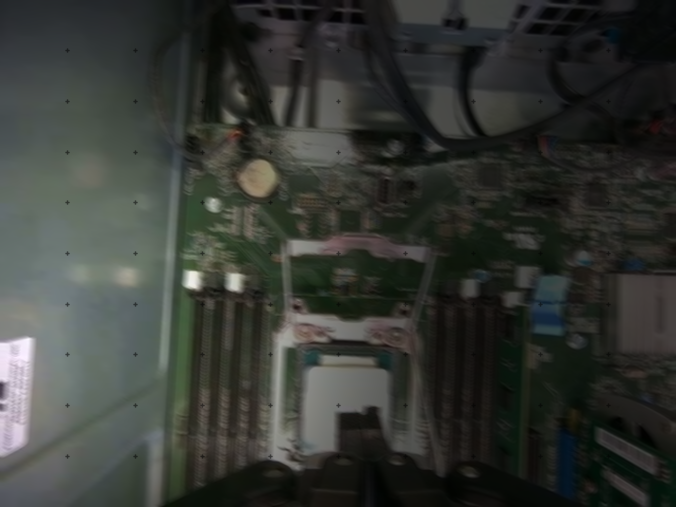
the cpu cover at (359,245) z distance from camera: 220 mm.
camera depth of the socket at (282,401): 214 mm.
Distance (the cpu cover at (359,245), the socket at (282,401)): 89 mm.
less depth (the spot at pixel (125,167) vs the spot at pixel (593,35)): The spot at pixel (125,167).
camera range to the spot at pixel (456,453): 214 mm.
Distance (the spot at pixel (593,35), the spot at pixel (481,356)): 190 mm.
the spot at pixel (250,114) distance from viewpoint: 240 mm.
